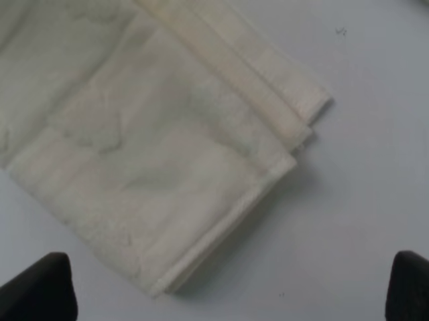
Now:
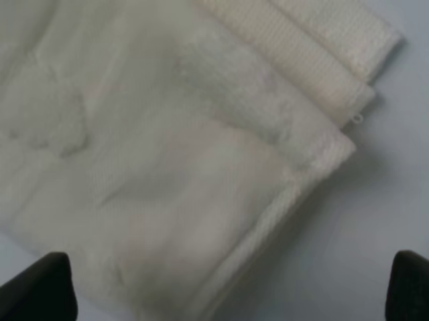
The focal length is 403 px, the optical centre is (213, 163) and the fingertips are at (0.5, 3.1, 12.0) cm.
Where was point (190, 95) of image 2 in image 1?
[194, 120]
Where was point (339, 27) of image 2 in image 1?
[292, 87]
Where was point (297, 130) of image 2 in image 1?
[262, 148]
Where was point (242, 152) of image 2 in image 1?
[225, 160]
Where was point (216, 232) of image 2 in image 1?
[201, 213]
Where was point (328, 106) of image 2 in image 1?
[282, 136]
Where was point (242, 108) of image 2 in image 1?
[228, 131]
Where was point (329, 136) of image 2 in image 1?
[281, 154]
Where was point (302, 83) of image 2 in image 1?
[267, 120]
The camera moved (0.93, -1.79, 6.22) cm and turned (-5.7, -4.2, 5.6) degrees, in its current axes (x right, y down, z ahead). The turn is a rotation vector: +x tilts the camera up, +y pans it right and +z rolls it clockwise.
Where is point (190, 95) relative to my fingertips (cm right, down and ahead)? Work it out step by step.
In image 1: (194, 120)
Lens distortion: small
Corrected for the turn = (194, 120) rotated by (5.7, 4.2, -5.6) degrees = (217, 80)
Parallax in x = 217 − 190 = 27 px
Pixels from centre = 217 − 213 = 4 px
Depth = (focal length × move right − pixels from centre × move ahead) ÷ parallax = (403 × 0.93 − 4 × 6.22) ÷ 27 = (374.79 − 24.88) ÷ 27 = 349.91 ÷ 27 = 13.0 cm
Right of the camera = (x − centre x) × depth ÷ focal length = (190 − 213) × 13.0 ÷ 403 = -0.7 cm
Down from the camera = (y − centre y) × depth ÷ focal length = (95 − 163) × 13.0 ÷ 403 = -2.2 cm
From the fingertips = (right, down, depth) − fingertips = (-0.7, -2.2, 13.0) − (0.5, 3.1, 12.0) = (-1.2, -5.3, 1.0) cm
Would the fingertips close on that exact spot? no
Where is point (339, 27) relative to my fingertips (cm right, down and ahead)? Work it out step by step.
In image 1: (292, 87)
Lens distortion: small, but there's too little parallax to triangulate reliably
Estimated depth ≈ 11.8 cm
Right of the camera = (x − centre x) × depth ÷ focal length = (339 − 213) × 11.8 ÷ 403 = 3.7 cm
Down from the camera = (y − centre y) × depth ÷ focal length = (27 − 163) × 11.8 ÷ 403 = -4.0 cm
From the fingertips = (right, down, depth) − fingertips = (3.7, -4.0, 11.8) − (0.5, 3.1, 12.0) = (3.2, -7.1, -0.2) cm
Would the fingertips close on that exact spot? no
